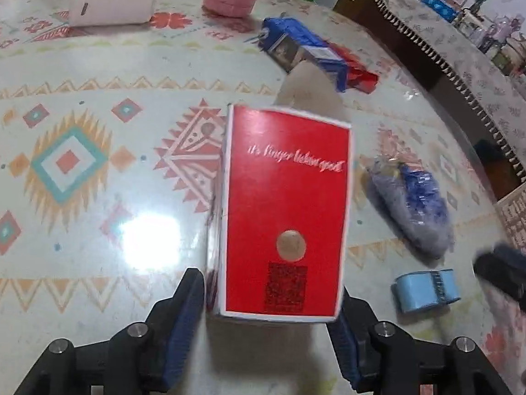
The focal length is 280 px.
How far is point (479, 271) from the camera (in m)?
0.131
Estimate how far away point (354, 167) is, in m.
0.215
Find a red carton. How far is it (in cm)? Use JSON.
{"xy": [284, 213], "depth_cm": 8.1}
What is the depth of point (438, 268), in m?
0.191
